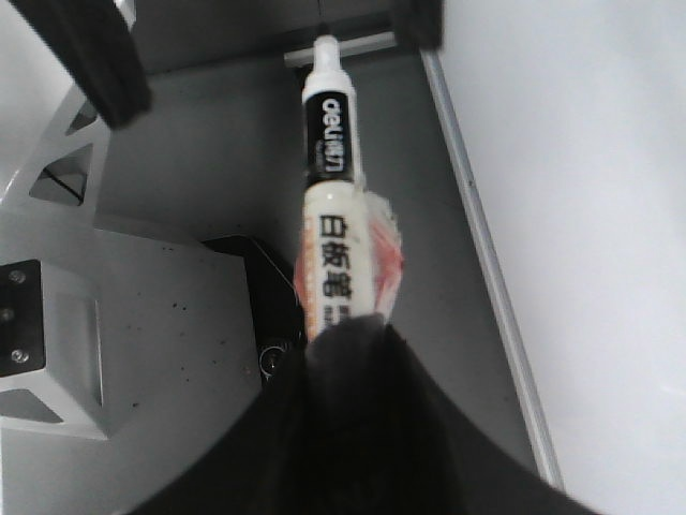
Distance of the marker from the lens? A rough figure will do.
122 mm

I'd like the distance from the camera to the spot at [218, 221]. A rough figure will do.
1189 mm

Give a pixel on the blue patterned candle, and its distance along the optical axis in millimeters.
No blue patterned candle visible

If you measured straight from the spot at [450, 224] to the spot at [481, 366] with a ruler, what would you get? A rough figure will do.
307 mm

